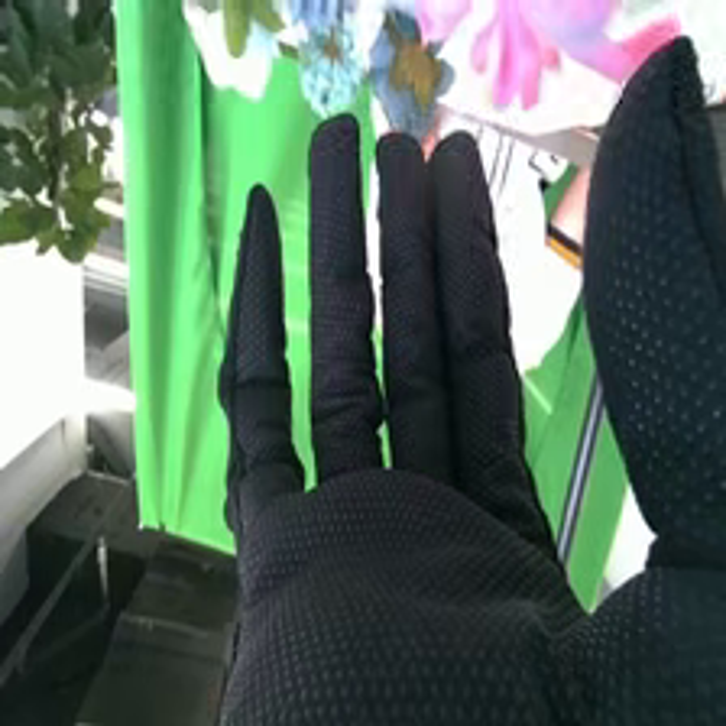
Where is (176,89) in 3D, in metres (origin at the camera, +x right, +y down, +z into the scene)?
(-0.535, -0.430, 1.024)

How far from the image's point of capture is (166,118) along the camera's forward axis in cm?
103.5

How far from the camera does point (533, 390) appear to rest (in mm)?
1362

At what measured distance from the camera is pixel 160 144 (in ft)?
3.44

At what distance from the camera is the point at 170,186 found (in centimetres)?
108.3

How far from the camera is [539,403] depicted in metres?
1.38

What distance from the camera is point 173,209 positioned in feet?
3.62

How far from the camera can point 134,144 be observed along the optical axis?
1.03 m

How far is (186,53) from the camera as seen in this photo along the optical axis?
1010mm

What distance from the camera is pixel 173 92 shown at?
40.32 inches
